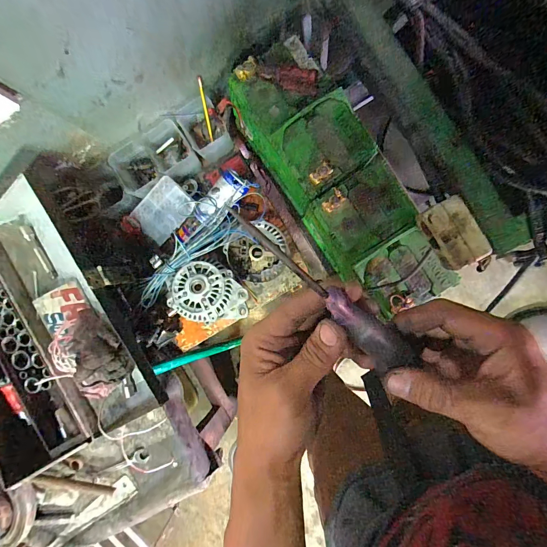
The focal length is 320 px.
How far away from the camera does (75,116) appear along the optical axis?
604mm

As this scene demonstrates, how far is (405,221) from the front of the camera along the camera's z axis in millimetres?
631

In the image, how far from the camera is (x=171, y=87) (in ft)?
2.153

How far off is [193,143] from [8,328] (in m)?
0.550

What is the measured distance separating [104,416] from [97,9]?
0.689 metres

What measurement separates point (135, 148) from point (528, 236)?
0.771 m

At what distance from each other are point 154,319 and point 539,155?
726 mm

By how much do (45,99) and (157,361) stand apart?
0.569 metres

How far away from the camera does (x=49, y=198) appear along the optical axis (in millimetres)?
604

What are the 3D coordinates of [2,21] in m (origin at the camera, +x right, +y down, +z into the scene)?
(-0.338, -0.313, 0.400)

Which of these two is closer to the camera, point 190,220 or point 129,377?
point 129,377

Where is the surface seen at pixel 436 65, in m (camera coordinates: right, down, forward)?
(0.235, -0.300, 0.464)

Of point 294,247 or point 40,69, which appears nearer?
point 40,69

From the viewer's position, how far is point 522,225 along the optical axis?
17.61 inches

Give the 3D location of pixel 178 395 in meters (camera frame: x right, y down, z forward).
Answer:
(-0.231, 0.298, 0.785)

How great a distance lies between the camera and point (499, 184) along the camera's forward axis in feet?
1.463

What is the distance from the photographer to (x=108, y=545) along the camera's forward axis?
1115mm

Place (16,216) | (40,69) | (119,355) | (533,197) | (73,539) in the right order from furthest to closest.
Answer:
1. (73,539)
2. (16,216)
3. (119,355)
4. (40,69)
5. (533,197)

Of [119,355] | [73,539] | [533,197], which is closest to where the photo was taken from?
[533,197]

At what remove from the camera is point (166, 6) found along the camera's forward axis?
19.87 inches

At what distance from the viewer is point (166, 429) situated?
735 millimetres

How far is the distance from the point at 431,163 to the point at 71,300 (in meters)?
0.711

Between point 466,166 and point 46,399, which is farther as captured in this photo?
point 46,399
